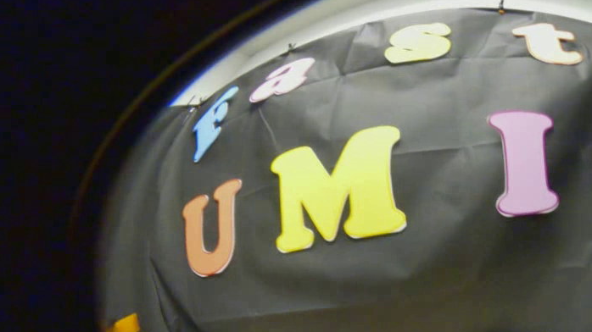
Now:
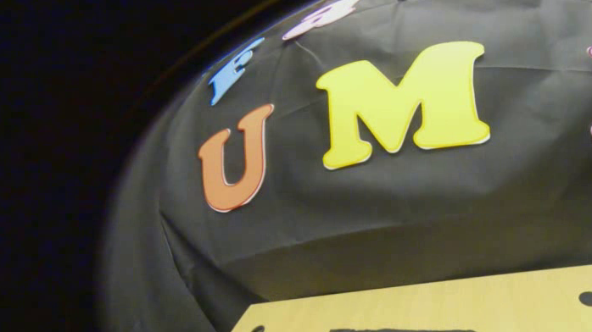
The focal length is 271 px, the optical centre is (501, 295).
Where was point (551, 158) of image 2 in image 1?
[464, 239]
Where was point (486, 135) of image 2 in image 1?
[403, 223]
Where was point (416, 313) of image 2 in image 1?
out of view
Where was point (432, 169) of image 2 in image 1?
[361, 256]
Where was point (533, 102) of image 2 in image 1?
[444, 187]
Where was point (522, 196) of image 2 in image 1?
[441, 278]
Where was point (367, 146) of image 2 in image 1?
[310, 233]
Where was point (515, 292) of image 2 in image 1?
out of view
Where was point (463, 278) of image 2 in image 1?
out of view
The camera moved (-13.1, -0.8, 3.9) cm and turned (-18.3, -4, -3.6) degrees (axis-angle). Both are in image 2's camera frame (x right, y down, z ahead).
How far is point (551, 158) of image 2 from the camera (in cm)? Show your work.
Match in image 1: (464, 239)
Lens distortion: too large to triangulate
Estimated depth ≈ 47.7 cm
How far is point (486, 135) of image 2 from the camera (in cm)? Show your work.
Match in image 1: (403, 223)
Lens distortion: too large to triangulate
Estimated depth ≈ 43.2 cm
